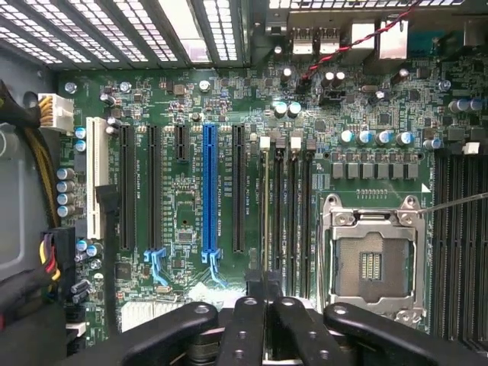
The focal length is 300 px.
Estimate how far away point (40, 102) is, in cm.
19.2
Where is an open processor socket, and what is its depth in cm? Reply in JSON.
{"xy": [371, 263], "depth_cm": 21.5}
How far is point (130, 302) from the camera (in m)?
0.22
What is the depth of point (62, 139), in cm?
22.3
